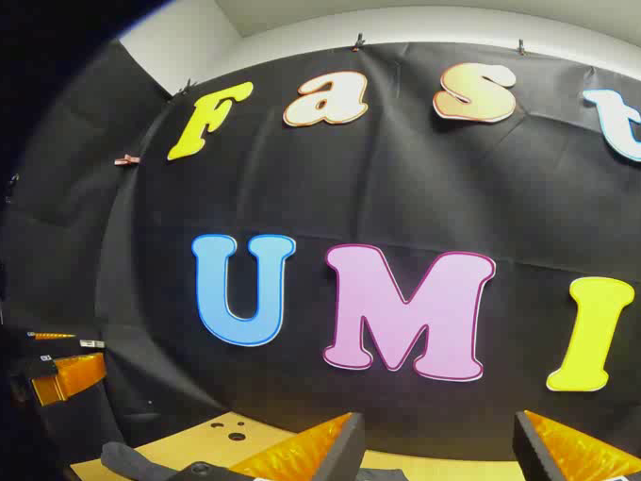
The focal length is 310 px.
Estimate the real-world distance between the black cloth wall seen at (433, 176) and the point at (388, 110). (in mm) Looks like 248 millimetres.
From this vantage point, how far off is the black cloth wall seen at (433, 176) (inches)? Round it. Roughly 25 inches from the viewpoint.
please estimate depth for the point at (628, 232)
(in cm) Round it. Looks like 41 centimetres.
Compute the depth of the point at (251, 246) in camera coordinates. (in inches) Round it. The camera is 30 inches from the point at (251, 246).
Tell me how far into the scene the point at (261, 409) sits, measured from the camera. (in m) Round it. Maybe 0.77 metres.
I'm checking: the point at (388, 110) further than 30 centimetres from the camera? yes
